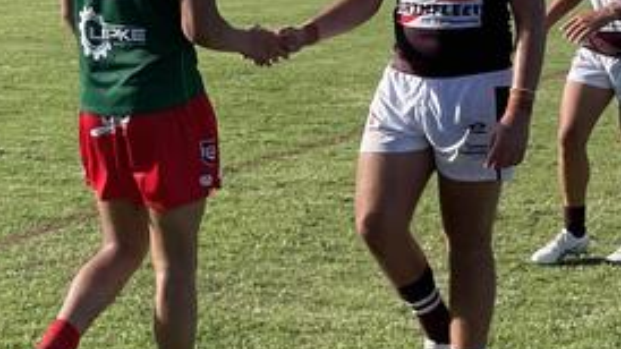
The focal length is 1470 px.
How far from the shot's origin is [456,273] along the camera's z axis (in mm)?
5068

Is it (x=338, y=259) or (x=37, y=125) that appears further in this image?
(x=37, y=125)

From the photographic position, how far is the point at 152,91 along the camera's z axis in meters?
4.55

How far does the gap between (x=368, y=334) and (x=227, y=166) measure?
3767 millimetres

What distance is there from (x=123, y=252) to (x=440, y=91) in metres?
1.19

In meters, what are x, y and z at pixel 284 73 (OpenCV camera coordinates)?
(-0.26, -1.00, 14.66)

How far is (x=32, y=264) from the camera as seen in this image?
7.11m

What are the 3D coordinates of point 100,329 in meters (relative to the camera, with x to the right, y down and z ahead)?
(-0.86, 0.64, 6.05)

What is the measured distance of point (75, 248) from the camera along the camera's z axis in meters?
7.46

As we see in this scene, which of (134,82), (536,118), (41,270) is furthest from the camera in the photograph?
(536,118)

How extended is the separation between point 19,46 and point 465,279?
40.5 feet

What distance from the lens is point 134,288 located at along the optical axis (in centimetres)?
667

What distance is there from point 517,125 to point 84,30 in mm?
1427

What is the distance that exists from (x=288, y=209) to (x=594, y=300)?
2.25 metres

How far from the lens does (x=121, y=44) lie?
15.0 feet

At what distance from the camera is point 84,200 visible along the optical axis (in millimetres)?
8592

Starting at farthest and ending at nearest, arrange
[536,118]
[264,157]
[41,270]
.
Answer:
[536,118], [264,157], [41,270]

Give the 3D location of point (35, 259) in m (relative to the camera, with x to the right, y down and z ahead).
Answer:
(-1.36, 0.42, 7.20)

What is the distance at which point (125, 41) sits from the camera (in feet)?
15.0

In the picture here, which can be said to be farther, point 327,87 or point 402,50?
point 327,87

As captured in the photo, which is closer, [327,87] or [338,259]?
[338,259]

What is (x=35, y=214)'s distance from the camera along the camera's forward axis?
8211 millimetres

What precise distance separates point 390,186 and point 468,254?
0.34 m
